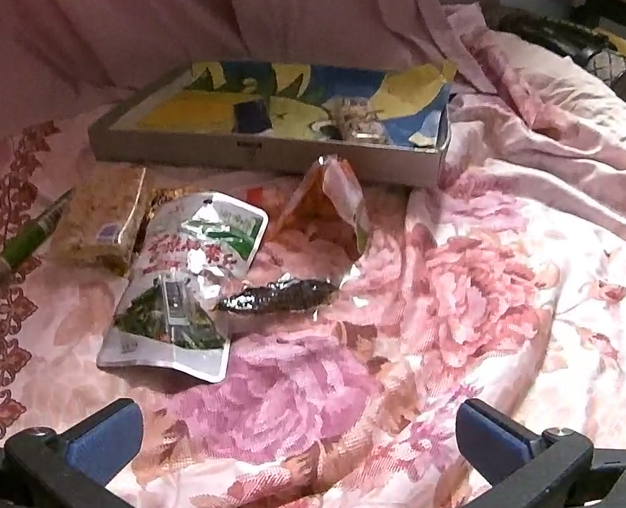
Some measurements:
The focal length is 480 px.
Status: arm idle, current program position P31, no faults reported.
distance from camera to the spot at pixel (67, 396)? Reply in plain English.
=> Relative to the camera, the spot at pixel (67, 396) sits at a depth of 26.6 cm.
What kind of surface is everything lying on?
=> A pink floral fabric
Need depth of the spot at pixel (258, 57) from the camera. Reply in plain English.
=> The camera sees the spot at pixel (258, 57) at a depth of 71.6 cm.
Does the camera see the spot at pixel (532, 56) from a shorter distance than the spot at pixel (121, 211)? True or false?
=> False.
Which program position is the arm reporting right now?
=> The arm is reporting position P31.
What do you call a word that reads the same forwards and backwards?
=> A palindrome
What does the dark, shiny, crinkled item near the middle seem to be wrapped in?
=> It seems to be wrapped in shiny plastic.
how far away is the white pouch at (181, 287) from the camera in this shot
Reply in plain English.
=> Seen from the camera, the white pouch at (181, 287) lies at a depth of 31.0 cm.
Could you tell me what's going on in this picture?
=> Several packaged items lie on pink floral fabric in front of a shallow box with a blue and yellow interior, with two blue-padded gripper fingers at the bottom edge.
